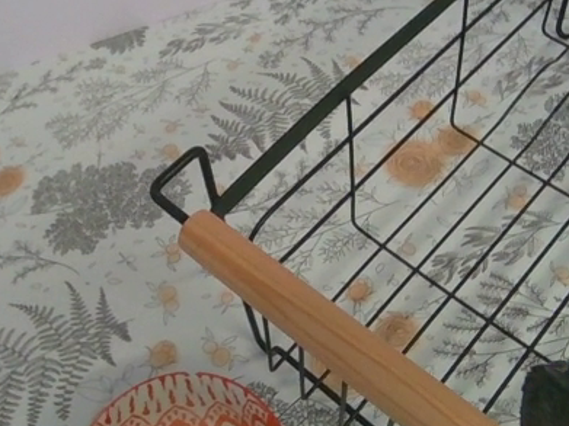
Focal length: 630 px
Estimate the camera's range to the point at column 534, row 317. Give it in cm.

Roughly 42.5 centimetres.

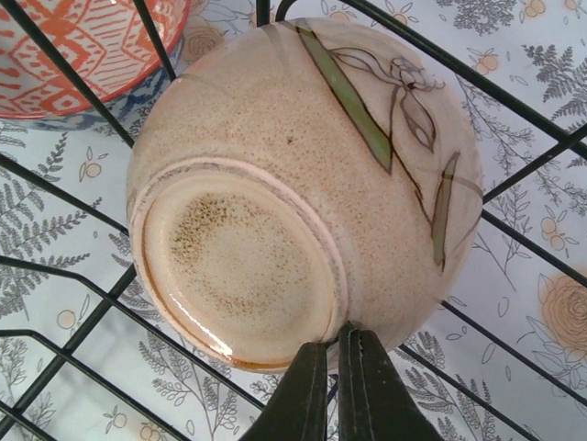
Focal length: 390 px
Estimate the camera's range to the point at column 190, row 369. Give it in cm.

Roughly 18.3 centimetres.

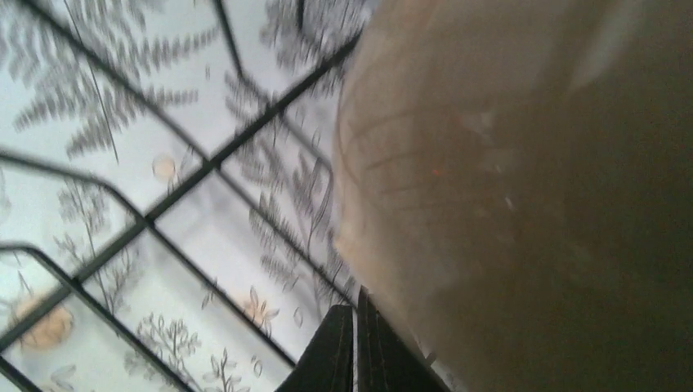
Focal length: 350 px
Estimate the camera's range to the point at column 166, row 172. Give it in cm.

Roughly 13.0 centimetres.

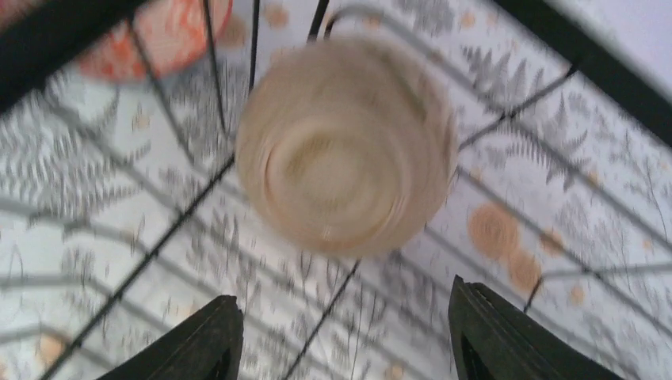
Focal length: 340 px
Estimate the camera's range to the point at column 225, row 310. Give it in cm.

Roughly 8.5 centimetres.

